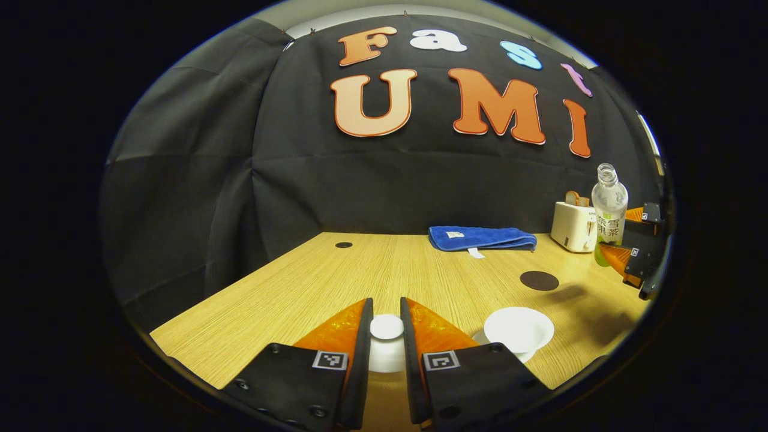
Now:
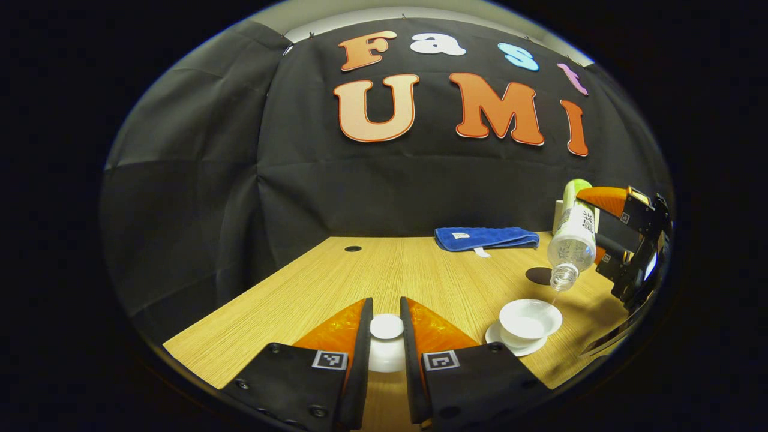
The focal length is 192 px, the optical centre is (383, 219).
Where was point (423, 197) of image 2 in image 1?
[418, 194]
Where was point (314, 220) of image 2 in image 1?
[307, 215]
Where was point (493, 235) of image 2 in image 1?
[489, 235]
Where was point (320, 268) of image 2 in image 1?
[307, 264]
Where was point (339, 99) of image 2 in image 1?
[336, 93]
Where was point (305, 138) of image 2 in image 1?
[300, 133]
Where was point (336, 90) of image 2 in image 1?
[333, 85]
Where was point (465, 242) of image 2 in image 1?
[459, 241]
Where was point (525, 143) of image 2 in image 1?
[526, 141]
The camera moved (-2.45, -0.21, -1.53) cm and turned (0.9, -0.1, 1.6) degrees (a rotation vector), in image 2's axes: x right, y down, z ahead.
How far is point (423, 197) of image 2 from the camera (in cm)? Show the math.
Same point in image 1: (418, 194)
Lens distortion: small
Corrected for the turn = (418, 194) rotated by (-0.9, 0.1, -1.6) degrees = (418, 196)
Disparity in x = 418 - 423 = -5 px, too small to triangulate
Depth by eye: about 66.7 cm
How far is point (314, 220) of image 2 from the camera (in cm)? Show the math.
Same point in image 1: (307, 215)
Lens distortion: small
Corrected for the turn = (307, 215) rotated by (-0.9, 0.1, -1.6) degrees = (307, 220)
Disparity in x = 307 - 314 = -7 px, too small to triangulate
Depth by eye: about 72.6 cm
